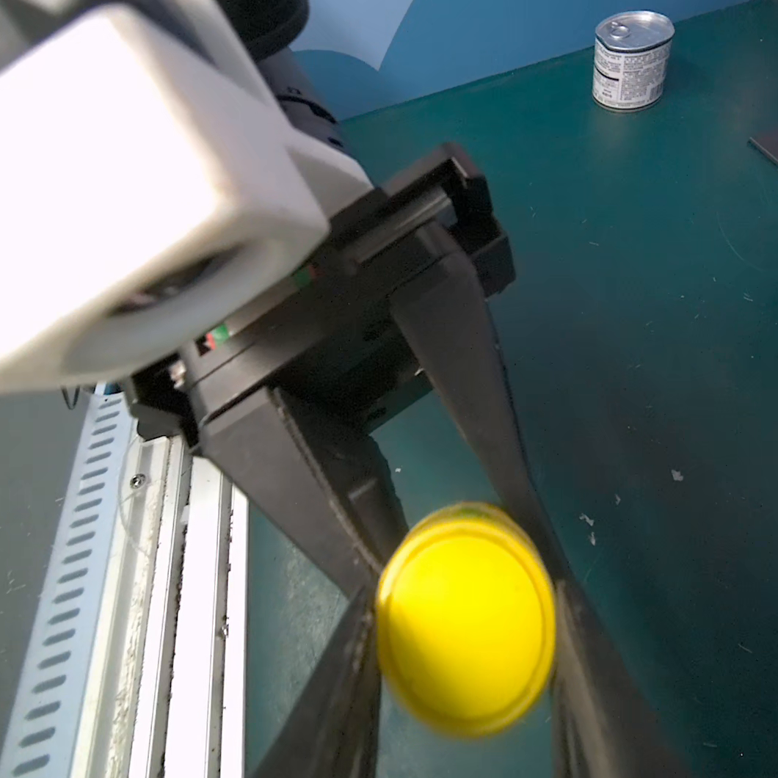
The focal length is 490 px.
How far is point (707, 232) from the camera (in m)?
0.408
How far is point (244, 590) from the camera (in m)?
0.294
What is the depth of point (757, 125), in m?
0.484
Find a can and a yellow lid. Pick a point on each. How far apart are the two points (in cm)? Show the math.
Can: pixel (634, 36), depth ≈ 49.6 cm
Yellow lid: pixel (463, 589), depth ≈ 8.3 cm
Gap across the image ≈ 36.8 cm
Depth gap = 49.6 − 8.3 = 41.3 cm
Distance = √(gap across the image² + depth gap²) = √(36.8² + 41.3²) = 55.3 cm
